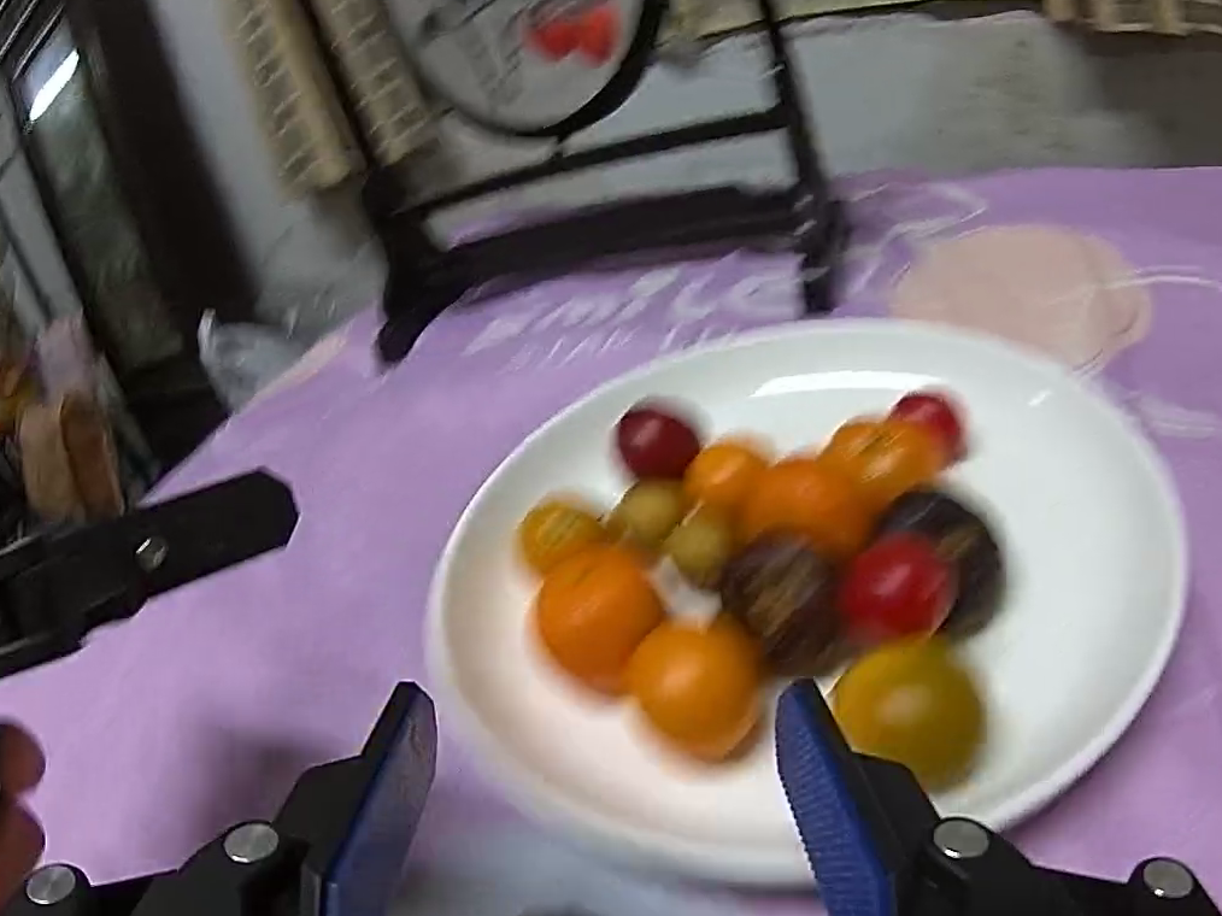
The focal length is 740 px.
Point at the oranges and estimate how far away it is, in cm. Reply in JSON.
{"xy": [697, 690], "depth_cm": 19.0}
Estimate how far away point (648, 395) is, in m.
0.34
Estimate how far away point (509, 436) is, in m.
0.40
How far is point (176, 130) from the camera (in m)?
1.25
